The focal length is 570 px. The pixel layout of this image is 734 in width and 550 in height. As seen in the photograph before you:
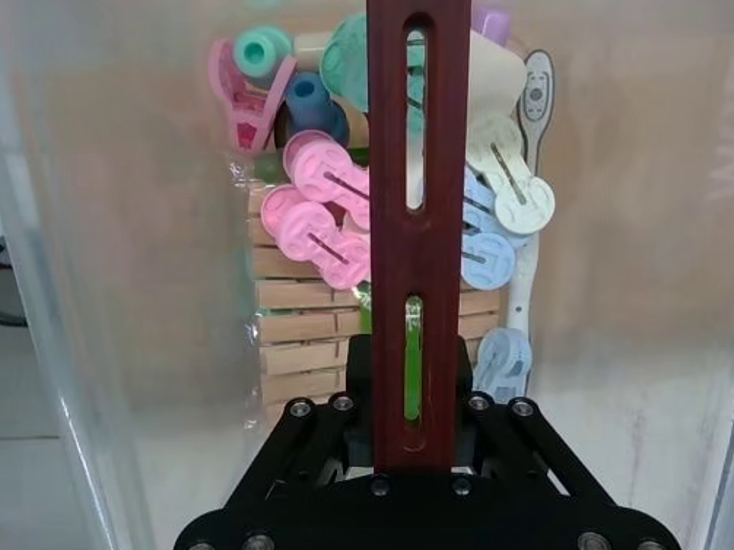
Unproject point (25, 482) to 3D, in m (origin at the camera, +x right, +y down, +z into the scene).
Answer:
(-0.593, 0.360, 0.974)

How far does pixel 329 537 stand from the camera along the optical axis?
11.1 cm

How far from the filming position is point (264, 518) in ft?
0.378

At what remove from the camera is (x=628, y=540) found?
0.109 m

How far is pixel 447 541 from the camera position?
109mm

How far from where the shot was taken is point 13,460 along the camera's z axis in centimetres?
95.8

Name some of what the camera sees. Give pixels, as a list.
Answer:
- bar (418, 117)

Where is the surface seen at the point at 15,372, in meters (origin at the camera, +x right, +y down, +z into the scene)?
(-0.570, 0.158, 0.915)

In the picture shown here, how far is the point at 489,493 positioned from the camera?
12.0 cm

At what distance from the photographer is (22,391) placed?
0.926 metres

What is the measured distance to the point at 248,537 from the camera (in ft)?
0.365
